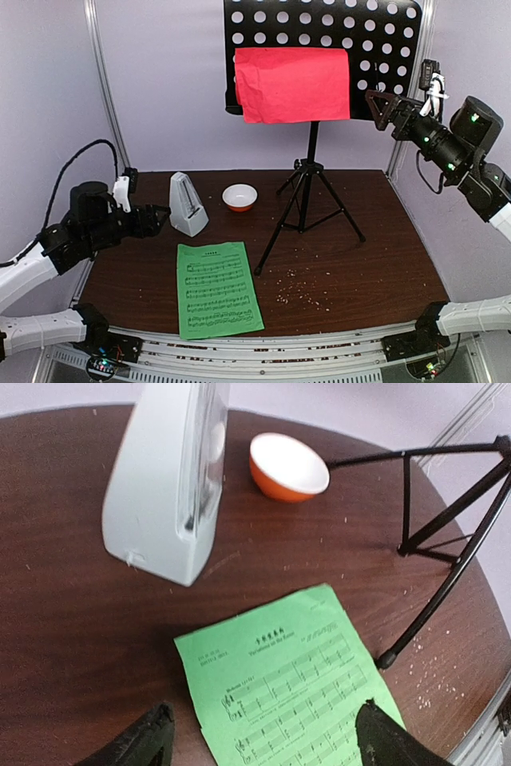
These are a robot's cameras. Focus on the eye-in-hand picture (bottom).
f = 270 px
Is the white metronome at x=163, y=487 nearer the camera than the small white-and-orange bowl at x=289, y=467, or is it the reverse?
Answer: The white metronome
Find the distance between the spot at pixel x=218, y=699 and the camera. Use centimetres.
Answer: 22.2 centimetres
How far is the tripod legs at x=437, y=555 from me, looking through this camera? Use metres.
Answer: 0.301 metres
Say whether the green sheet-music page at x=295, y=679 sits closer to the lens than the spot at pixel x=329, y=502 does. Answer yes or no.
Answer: Yes
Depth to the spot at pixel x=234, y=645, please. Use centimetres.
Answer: 25.2 centimetres
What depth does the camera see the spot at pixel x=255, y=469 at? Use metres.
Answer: 0.318 metres
